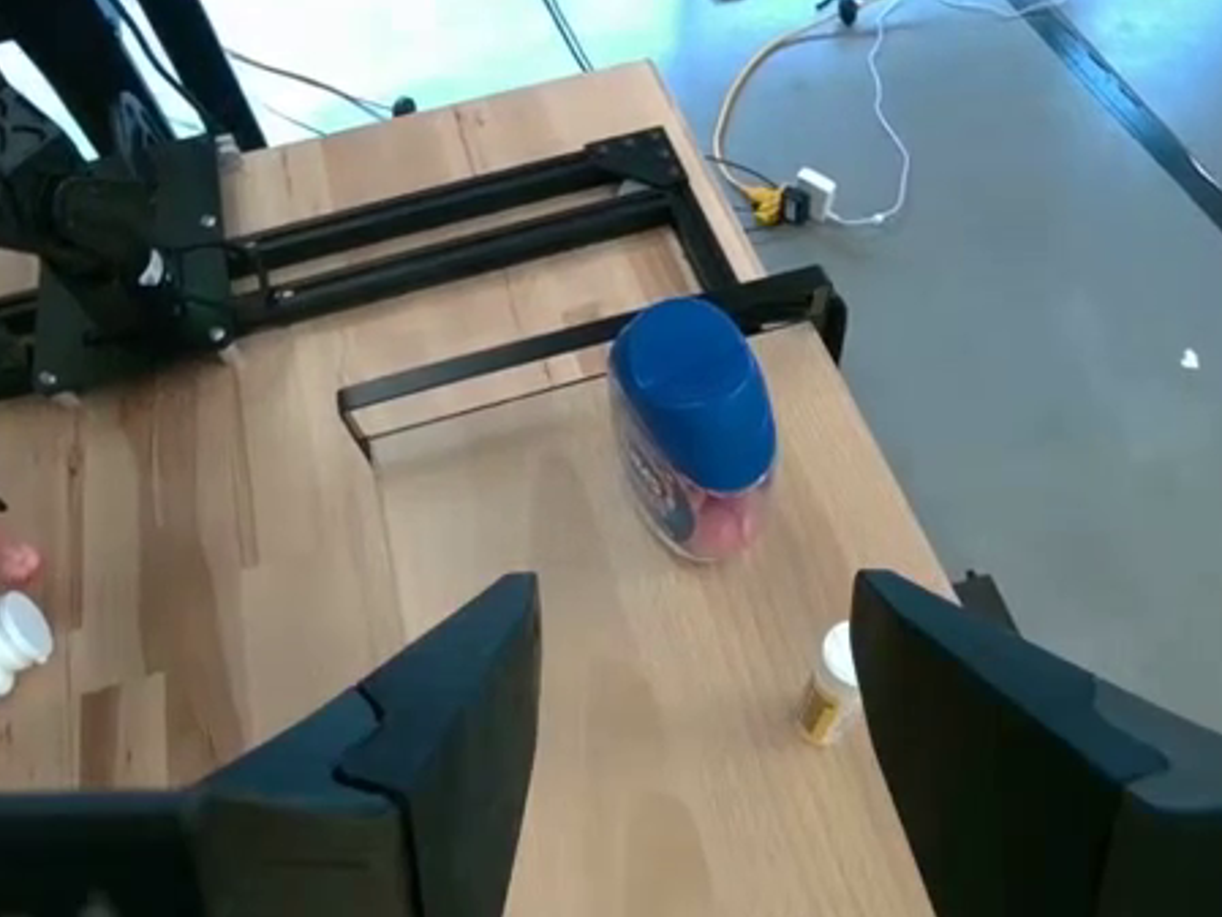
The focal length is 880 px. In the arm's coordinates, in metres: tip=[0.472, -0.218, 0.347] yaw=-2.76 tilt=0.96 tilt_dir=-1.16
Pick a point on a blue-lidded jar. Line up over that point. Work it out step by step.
Blue-lidded jar: at (692, 404)
Where the gripper would land: (690, 874)
Error right in the image ≈ 0.003 m
Error up in the image ≈ 0.111 m
Image right, in the arm's axes = (cos(yaw), sin(yaw)) = (cos(-2.76), sin(-2.76)) = (-0.928, -0.372)
Image up, in the arm's axes = (-sin(yaw), cos(yaw)) = (0.372, -0.928)
Move = error right * image right + error up * image up = 0.003 * (-0.928, -0.372) + 0.111 * (0.372, -0.928) = (0.039, -0.104) m
Goal = tip + move = (0.472, -0.218) + (0.039, -0.104) = (0.511, -0.322) m
Length of the move = sqrt(0.039^2 + (-0.104)^2) = 0.111 m
Lined up already (within 0.02 m)? 0.111 >= 0.02, so no
